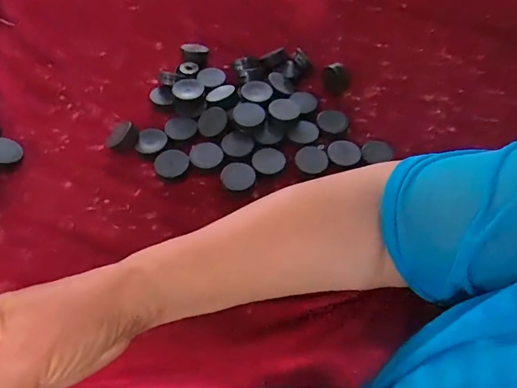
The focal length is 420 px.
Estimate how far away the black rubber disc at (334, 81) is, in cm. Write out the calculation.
Endpoints: (336, 62), (336, 95)
Actual span ~ 3.8 cm
Apparent span = 95 - 62 = 33 px
Depth = focal length * actual span / apparent span = 420 * 3.8 / 33 = 48.4 cm
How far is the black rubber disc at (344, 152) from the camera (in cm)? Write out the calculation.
Endpoints: (327, 153), (361, 153)
Actual span ~ 3.4 cm
Apparent span = 361 - 327 = 34 px
Depth = focal length * actual span / apparent span = 420 * 3.4 / 34 = 42.0 cm
